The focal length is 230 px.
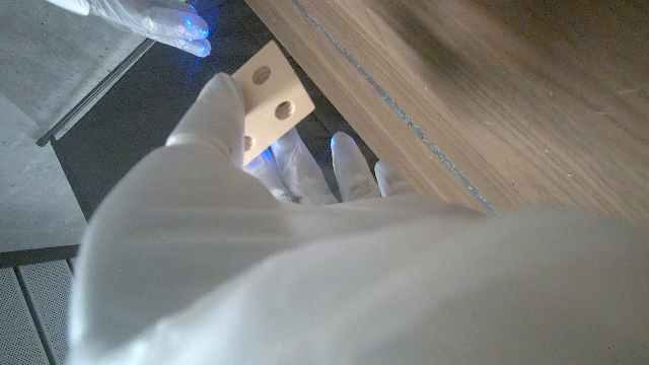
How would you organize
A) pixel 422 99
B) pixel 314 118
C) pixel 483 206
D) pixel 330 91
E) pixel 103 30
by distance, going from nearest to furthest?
pixel 422 99, pixel 483 206, pixel 330 91, pixel 314 118, pixel 103 30

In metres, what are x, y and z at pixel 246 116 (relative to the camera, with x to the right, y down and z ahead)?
(-0.039, -0.036, 0.121)

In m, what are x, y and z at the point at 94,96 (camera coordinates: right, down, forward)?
(-0.799, -0.300, 0.802)

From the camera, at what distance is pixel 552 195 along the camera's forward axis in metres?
0.176

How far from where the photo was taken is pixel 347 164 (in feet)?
0.477

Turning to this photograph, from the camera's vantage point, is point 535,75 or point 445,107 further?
point 445,107

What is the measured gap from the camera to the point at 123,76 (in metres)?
0.789

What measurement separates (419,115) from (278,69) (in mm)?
203

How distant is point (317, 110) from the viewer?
60.9 cm

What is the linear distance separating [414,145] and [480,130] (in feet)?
0.444

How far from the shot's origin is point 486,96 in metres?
0.169

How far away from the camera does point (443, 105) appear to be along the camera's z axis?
0.712 feet

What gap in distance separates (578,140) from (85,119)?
1.214 metres

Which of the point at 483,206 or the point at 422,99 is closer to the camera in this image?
the point at 422,99

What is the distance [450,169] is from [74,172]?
44.33 inches

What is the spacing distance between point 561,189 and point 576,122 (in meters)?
0.060

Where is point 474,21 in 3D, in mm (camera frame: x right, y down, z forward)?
(97, -96, 141)

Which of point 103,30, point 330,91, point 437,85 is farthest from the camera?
point 103,30

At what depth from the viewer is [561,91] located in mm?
125

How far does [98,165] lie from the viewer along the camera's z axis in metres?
0.758

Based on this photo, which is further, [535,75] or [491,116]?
[491,116]

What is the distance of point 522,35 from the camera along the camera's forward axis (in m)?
0.123

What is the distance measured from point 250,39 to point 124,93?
0.489m
